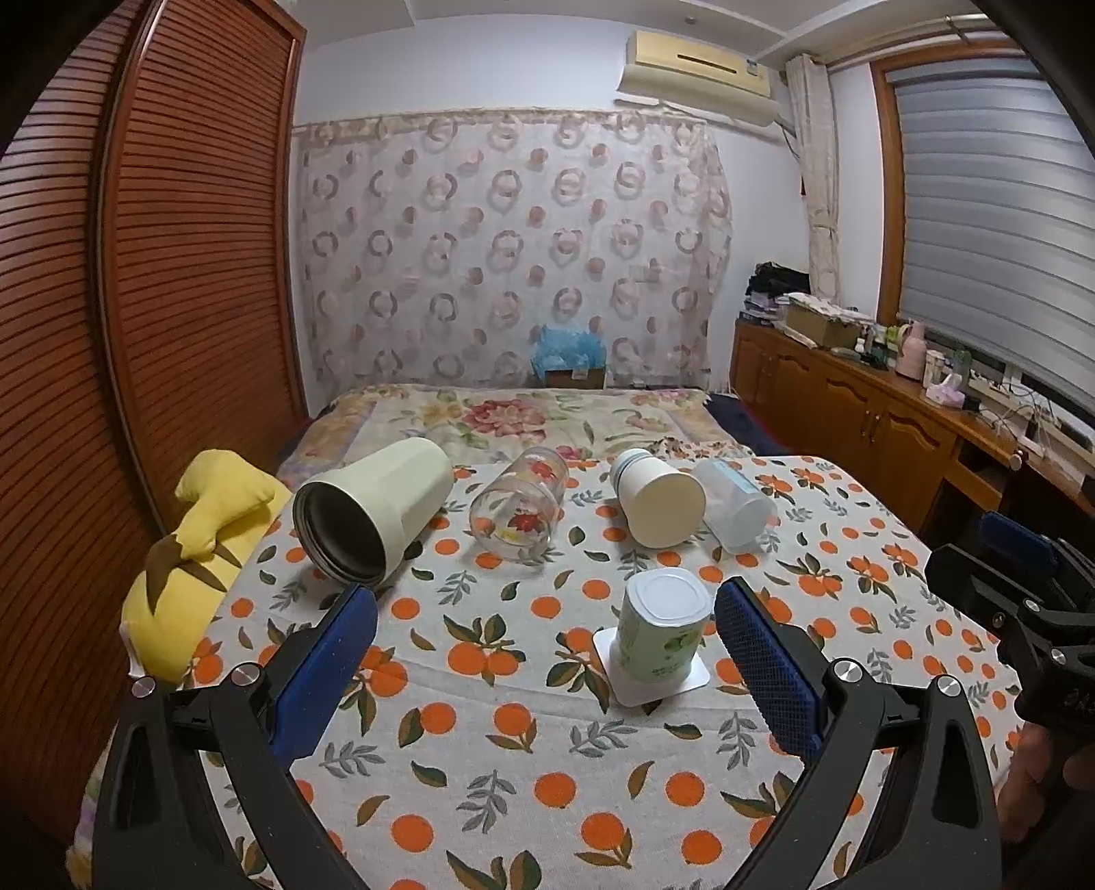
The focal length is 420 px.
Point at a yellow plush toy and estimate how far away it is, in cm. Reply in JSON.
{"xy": [192, 569], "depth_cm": 38.4}
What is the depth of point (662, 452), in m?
1.04
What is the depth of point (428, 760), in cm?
17.9
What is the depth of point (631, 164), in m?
1.76
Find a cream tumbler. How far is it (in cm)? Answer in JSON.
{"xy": [374, 511], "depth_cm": 26.2}
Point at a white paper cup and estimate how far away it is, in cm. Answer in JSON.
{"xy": [658, 497], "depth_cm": 32.9}
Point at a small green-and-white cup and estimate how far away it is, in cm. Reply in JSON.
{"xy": [661, 627], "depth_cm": 19.9}
